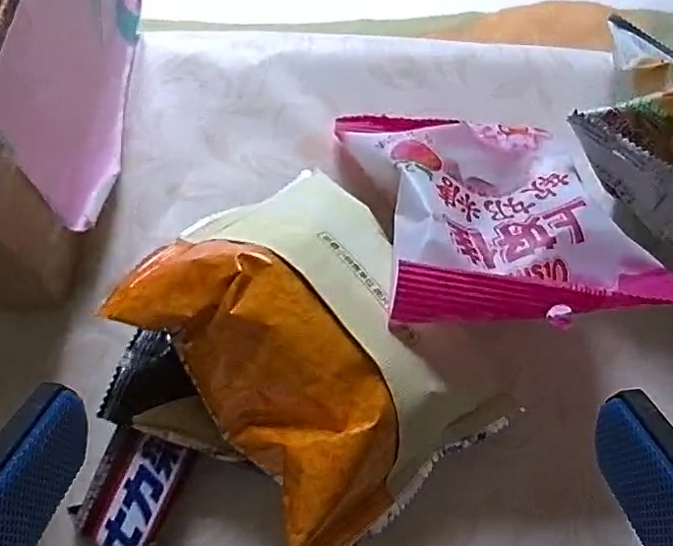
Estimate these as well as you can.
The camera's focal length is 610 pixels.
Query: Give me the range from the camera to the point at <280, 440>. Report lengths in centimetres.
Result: 16.2 centimetres.
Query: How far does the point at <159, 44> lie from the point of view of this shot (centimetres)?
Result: 26.4 centimetres.
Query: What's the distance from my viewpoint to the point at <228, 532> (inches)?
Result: 7.9 inches.
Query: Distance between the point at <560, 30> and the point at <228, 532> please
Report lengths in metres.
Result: 0.444 metres.
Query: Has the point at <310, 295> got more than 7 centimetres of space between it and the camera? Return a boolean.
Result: True
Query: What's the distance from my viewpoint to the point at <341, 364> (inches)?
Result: 6.3 inches.
